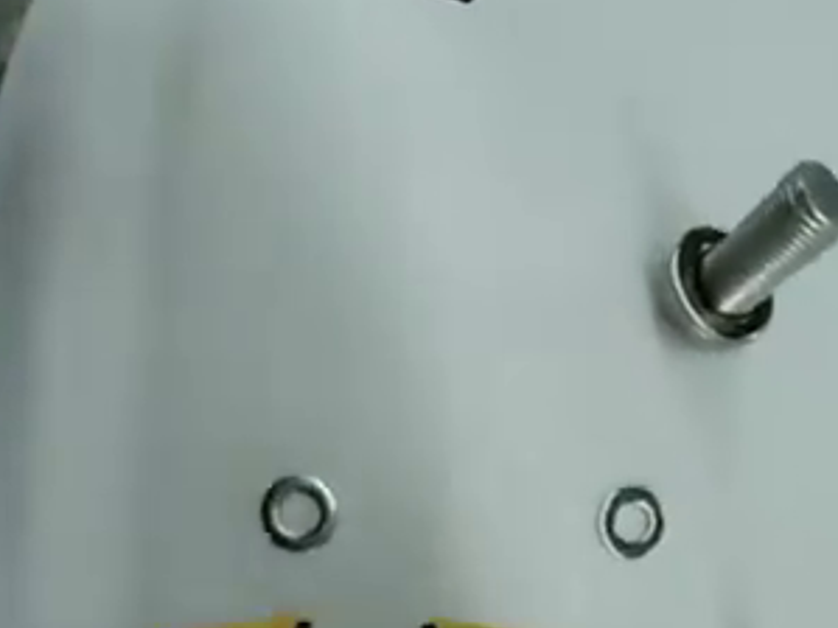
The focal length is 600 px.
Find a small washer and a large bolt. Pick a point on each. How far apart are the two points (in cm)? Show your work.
Small washer: at (290, 492), depth ≈ 14.8 cm
Large bolt: at (724, 276), depth ≈ 12.9 cm
Difference across the image ≈ 12.5 cm
Depth difference = 14.8 - 12.9 = 1.9 cm
Distance = √(difference across the image² + depth difference²) = √(12.5² + 1.9²) = 12.6 cm
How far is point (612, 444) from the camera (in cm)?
14.6
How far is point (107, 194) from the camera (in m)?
0.179
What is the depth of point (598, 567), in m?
0.137
